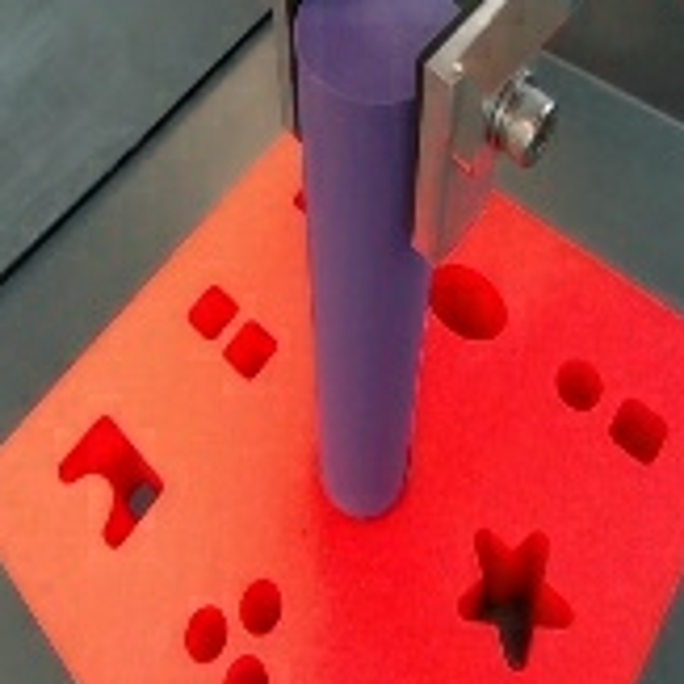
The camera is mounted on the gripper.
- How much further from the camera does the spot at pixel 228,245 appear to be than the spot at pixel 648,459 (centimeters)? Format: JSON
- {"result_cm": 4.6}
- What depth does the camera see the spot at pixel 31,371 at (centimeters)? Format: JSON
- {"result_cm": 34.4}
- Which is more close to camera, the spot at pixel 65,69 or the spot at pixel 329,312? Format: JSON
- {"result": "spot at pixel 329,312"}
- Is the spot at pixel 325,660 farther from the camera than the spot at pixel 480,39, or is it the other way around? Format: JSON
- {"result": "spot at pixel 325,660"}
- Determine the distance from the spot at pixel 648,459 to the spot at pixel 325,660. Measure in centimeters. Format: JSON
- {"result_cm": 13.9}
